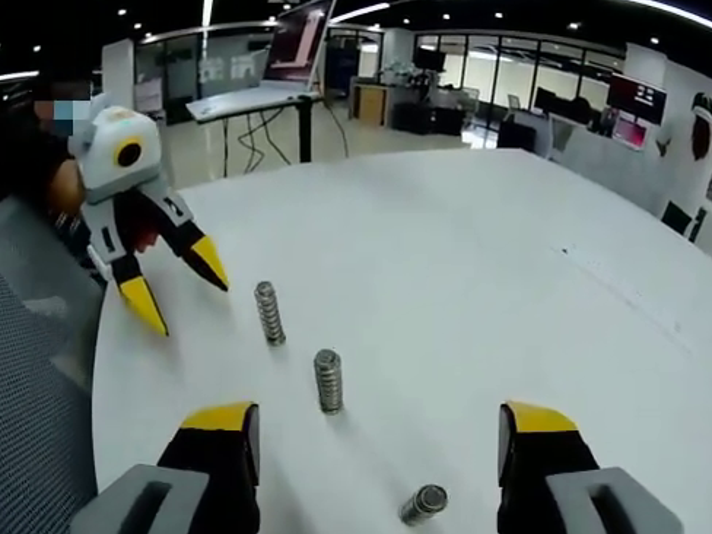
is the camera less than 0.3 m away from point (352, 502)
(Y/N)
Answer: Y
How much distance lies between point (556, 251) and point (622, 177), point to point? [m] Leave out the unit.
Answer: 0.767
distance from camera to point (505, 410)? [m] Leave out the unit.
Answer: 0.096
Looking at this photo, is point (387, 79) or point (280, 35) farther from where the picture was taken?
Answer: point (387, 79)
What's the distance from my viewpoint to point (556, 251)? [m] Leave out the unit.
Answer: 0.385
Is point (457, 89) further back in the scene than point (622, 177)? (Y/N)
Answer: Y
Between point (280, 35) and point (387, 79), what's the distance? [m] Leave out the unit.
Answer: 4.772
